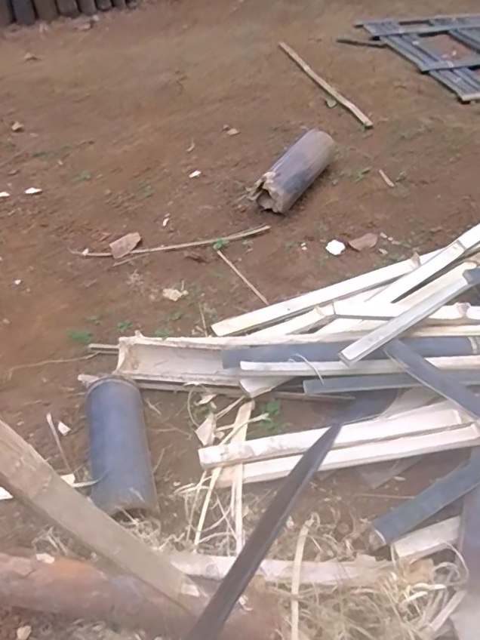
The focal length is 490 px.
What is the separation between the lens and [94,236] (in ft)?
3.95

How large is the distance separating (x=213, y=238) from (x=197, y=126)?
56.8 cm

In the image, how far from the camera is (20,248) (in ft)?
3.83

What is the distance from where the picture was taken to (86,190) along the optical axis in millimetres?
1342

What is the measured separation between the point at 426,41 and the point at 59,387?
2.15 meters

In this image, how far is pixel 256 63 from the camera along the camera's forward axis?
1971 millimetres

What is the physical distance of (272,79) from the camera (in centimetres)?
187.8

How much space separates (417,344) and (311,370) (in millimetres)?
202

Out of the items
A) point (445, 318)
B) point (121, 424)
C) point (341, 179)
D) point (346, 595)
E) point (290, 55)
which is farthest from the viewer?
point (290, 55)

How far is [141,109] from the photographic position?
168.3 cm

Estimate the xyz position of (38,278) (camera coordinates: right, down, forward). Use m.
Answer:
(-0.456, -0.095, 1.107)

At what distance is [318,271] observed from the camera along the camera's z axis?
3.753 feet

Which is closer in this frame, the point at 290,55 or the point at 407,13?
the point at 290,55

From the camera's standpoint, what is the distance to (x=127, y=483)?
69.4 centimetres

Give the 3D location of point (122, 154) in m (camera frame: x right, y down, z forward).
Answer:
(-0.353, -0.498, 1.474)

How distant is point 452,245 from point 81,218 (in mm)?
907

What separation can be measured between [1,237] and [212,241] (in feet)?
1.68

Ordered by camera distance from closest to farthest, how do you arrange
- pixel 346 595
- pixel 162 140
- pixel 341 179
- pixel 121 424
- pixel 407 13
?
pixel 346 595
pixel 121 424
pixel 341 179
pixel 162 140
pixel 407 13

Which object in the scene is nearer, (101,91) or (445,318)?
(445,318)

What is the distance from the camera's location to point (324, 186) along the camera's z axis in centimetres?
135.3

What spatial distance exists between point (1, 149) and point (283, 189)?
0.89 metres

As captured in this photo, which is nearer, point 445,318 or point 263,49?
point 445,318

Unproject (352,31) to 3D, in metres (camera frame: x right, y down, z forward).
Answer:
(0.491, -1.255, 2.133)
